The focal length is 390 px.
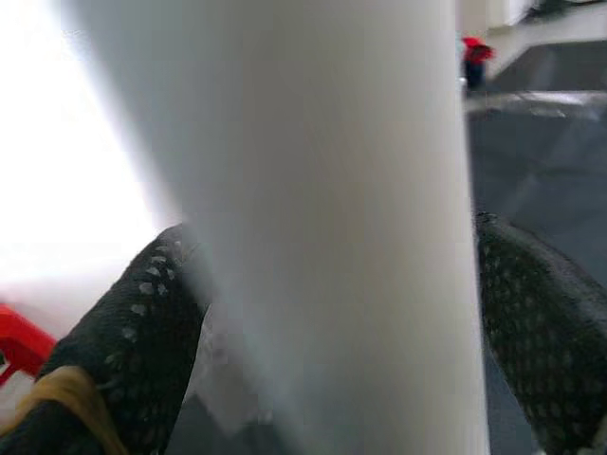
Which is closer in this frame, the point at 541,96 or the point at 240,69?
the point at 240,69

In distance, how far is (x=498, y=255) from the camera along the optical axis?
74 millimetres

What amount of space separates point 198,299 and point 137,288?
0.56 inches

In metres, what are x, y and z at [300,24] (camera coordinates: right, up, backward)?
(0.000, 0.025, -0.047)

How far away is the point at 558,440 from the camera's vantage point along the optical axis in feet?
0.204

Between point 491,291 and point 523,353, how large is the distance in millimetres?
13

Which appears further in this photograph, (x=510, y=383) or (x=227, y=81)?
(x=510, y=383)

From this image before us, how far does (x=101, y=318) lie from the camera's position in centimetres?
6.0

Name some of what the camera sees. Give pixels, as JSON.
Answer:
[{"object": "leg", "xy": [313, 228]}]

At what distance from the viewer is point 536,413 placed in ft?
0.229

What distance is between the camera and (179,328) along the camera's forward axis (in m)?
0.069

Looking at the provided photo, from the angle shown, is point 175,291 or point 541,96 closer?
point 175,291

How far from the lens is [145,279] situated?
6.6 centimetres

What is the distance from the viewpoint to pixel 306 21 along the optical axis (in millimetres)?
47

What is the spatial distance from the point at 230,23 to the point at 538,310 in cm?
6.4

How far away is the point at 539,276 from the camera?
0.064m

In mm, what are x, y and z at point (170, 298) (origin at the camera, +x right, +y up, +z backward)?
(-24, -13, -68)
